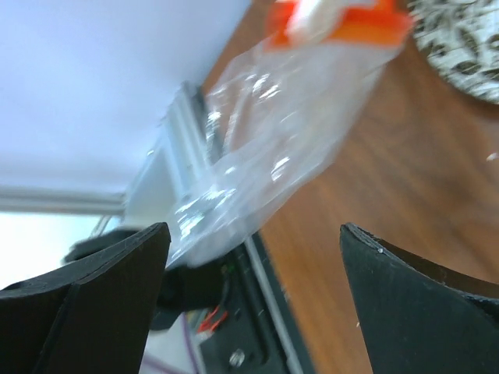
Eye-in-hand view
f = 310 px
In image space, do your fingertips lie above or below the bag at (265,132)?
below
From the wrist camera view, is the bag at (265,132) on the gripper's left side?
no
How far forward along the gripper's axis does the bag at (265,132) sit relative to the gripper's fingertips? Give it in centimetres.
17.7 centimetres
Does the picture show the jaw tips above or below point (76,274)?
above
